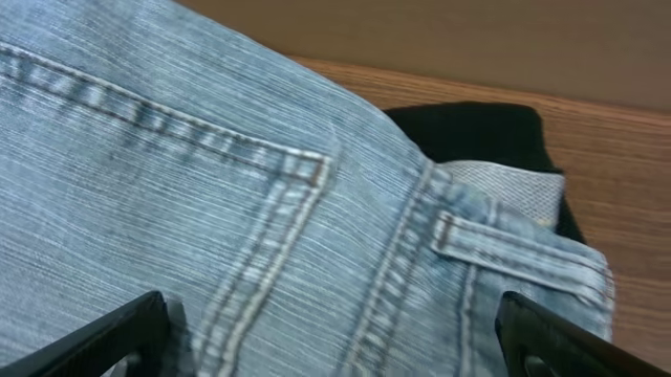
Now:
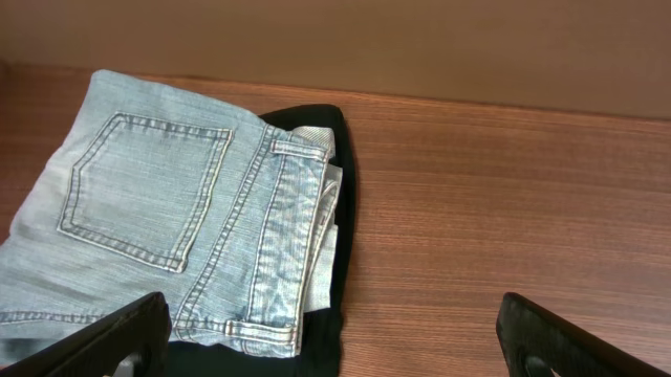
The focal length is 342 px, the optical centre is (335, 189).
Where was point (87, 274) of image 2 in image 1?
out of view
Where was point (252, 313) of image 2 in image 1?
out of view
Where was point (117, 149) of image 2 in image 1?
out of view
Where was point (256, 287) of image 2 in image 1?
out of view
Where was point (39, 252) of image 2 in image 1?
out of view
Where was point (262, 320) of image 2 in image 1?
out of view
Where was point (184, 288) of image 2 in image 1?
out of view
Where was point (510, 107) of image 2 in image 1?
out of view
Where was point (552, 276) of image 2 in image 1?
out of view
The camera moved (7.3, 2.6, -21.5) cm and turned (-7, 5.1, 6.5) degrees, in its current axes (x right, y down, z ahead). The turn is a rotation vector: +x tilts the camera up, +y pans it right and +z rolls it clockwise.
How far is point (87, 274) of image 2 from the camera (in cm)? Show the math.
In image 1: out of view, so can't triangulate
Estimated depth ≈ 25.7 cm
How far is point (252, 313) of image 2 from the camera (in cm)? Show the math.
In image 1: out of view, so can't triangulate
Estimated depth ≈ 24.3 cm
